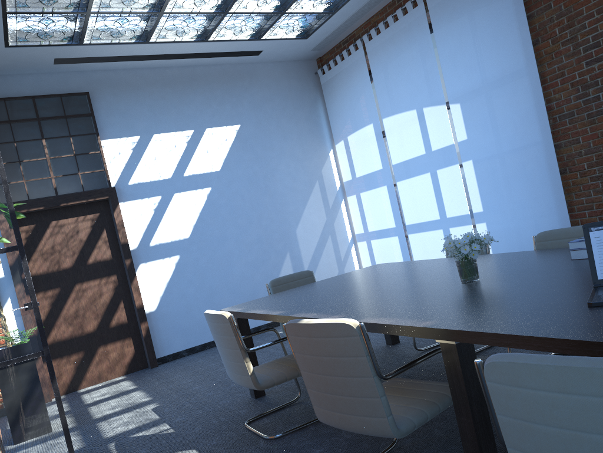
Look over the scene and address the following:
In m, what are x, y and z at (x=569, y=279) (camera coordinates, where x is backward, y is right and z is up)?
(-2.54, 1.30, -0.15)

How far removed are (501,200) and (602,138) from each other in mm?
1262

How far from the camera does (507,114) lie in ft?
18.4

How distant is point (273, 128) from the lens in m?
8.10

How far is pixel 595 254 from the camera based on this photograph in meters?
2.18

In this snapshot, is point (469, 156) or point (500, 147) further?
point (469, 156)

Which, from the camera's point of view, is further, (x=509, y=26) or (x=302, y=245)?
(x=302, y=245)

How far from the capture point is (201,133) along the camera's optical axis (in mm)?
7540

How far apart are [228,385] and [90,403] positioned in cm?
172

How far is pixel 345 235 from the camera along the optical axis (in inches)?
337

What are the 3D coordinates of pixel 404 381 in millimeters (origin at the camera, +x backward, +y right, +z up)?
(-2860, 563, -733)

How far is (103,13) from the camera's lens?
5464 millimetres

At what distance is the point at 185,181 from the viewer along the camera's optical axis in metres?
7.37

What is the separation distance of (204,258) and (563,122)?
4.77 m

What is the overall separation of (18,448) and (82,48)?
449 centimetres

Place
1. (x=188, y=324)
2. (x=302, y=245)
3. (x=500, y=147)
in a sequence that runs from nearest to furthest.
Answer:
(x=500, y=147) < (x=188, y=324) < (x=302, y=245)

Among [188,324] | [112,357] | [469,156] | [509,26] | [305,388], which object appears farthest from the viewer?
[188,324]

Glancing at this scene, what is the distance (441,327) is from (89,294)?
222 inches

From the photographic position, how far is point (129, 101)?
7094mm

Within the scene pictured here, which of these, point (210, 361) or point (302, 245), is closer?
point (210, 361)

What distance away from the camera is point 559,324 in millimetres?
1833

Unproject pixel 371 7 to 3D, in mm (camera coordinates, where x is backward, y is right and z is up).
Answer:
(-6900, 923, 3168)

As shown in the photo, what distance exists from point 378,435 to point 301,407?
5.90ft
